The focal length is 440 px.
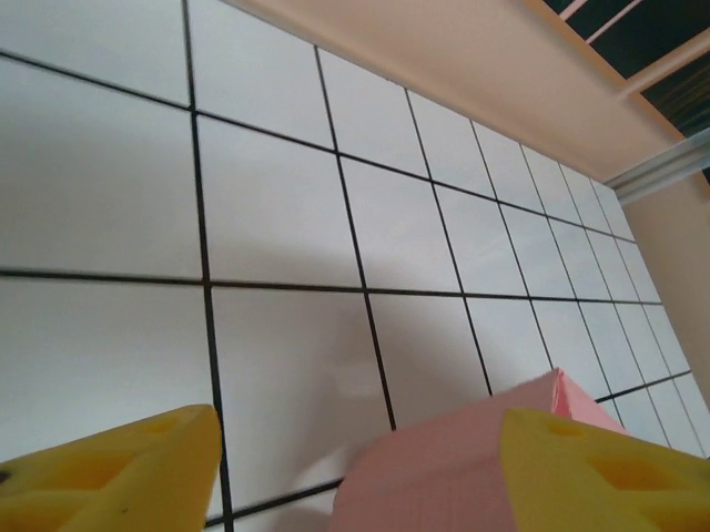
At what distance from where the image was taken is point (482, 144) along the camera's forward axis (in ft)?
1.494

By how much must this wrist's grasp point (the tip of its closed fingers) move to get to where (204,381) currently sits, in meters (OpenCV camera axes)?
(-0.065, 0.015, 0.095)

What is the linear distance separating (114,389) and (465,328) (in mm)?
232

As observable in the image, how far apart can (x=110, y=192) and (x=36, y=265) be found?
1.78 inches

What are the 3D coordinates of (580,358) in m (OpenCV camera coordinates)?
(0.219, 0.087, 0.418)

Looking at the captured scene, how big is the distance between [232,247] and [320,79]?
0.546 ft

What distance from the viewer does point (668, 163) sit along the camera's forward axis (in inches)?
27.29

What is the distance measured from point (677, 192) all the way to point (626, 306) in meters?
0.290

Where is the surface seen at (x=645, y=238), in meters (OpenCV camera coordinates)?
(0.487, -0.049, 0.724)

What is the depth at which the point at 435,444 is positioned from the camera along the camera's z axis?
0.594 ft

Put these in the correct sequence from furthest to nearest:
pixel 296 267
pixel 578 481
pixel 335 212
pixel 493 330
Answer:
pixel 493 330 > pixel 335 212 > pixel 296 267 > pixel 578 481

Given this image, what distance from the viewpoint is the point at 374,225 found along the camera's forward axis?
0.299m

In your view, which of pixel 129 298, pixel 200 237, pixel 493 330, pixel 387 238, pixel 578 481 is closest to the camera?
pixel 578 481

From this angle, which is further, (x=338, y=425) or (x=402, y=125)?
(x=402, y=125)

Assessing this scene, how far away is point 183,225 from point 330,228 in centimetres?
9.1

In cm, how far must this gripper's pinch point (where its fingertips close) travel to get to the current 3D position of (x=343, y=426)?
13.9

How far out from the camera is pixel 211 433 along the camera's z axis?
0.089 metres

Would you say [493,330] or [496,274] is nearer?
[493,330]

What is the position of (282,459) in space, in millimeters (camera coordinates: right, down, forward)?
(-32, 86, 198)

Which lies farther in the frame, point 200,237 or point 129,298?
point 200,237

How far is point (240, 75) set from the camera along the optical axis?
0.889 feet

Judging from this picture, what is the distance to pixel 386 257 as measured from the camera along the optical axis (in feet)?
0.968

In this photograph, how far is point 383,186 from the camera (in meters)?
0.321

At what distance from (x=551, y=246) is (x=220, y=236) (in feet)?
1.244

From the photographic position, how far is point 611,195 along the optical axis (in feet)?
2.281

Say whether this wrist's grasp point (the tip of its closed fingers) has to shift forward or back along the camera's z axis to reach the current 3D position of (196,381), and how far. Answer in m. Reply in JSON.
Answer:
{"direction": "forward", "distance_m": 0.093}

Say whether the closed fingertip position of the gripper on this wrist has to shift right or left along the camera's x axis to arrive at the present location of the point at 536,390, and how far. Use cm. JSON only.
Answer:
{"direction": "right", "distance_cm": 6.9}
